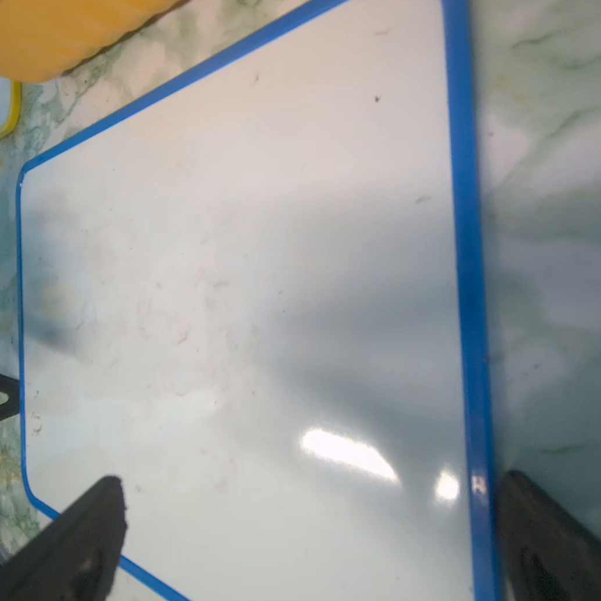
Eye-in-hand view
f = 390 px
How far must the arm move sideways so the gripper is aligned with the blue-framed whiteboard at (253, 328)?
left: 1.6 centimetres
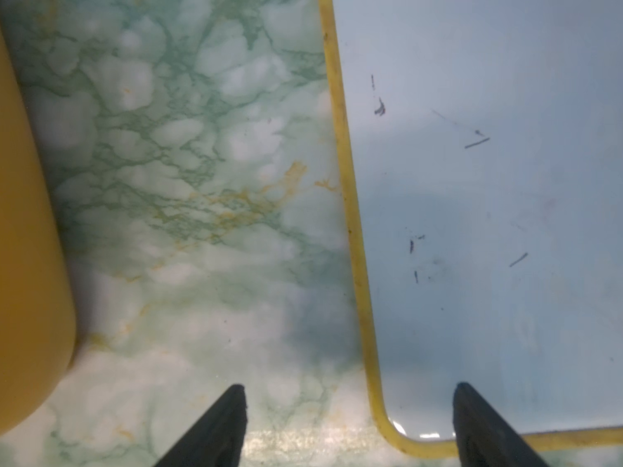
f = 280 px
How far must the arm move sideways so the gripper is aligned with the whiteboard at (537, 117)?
right: 7.5 centimetres
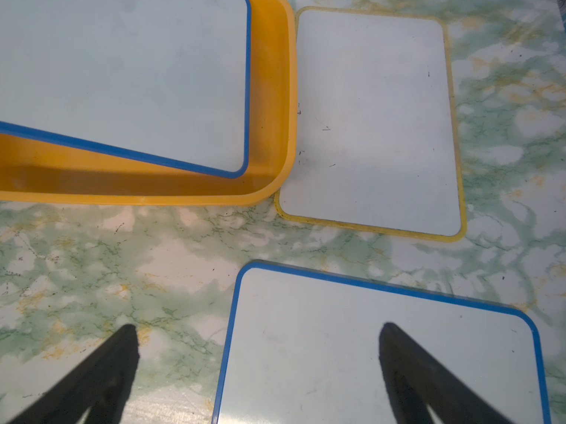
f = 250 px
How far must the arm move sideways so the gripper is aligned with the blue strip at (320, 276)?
right: 7.6 centimetres
